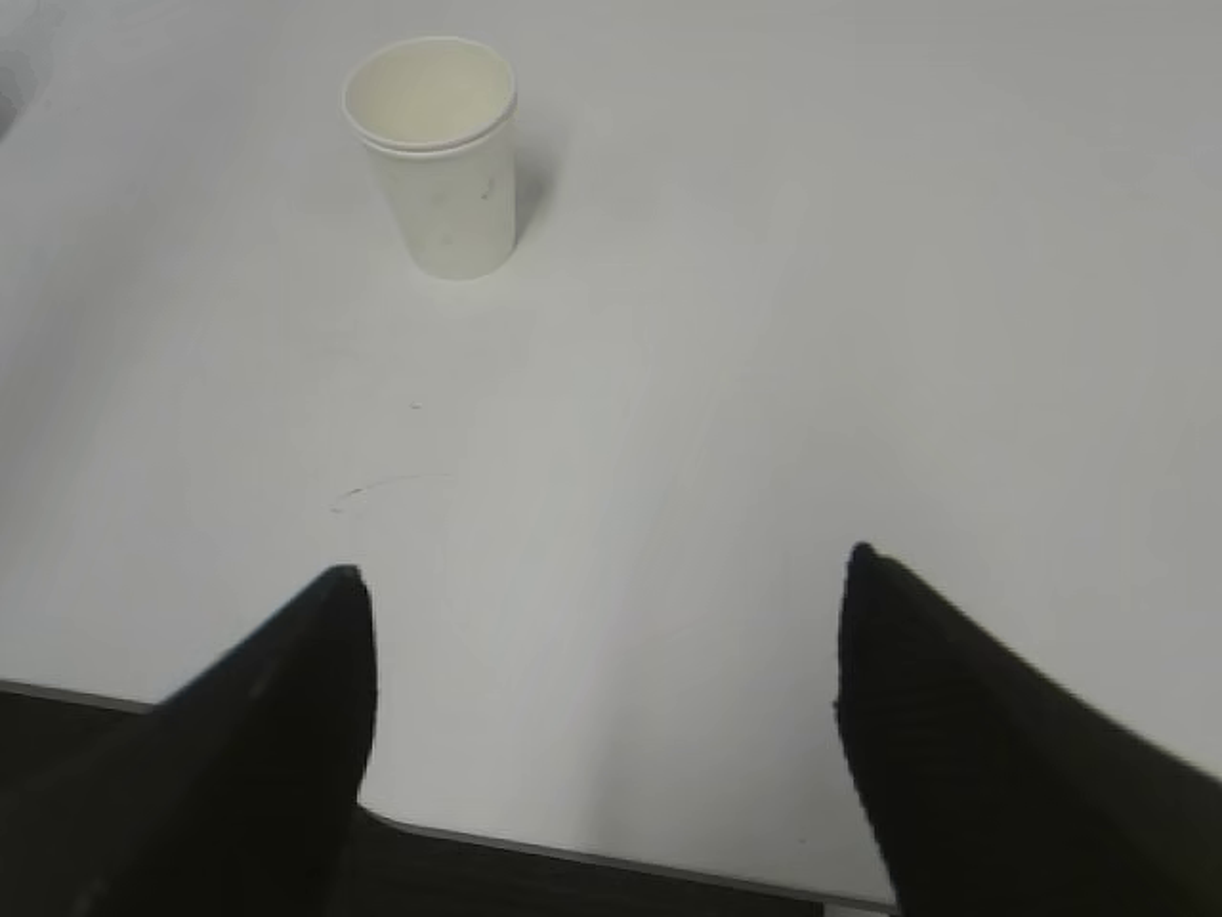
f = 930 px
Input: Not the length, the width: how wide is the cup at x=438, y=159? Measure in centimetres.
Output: 6.2 centimetres
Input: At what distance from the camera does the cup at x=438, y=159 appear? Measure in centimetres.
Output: 38.4 centimetres
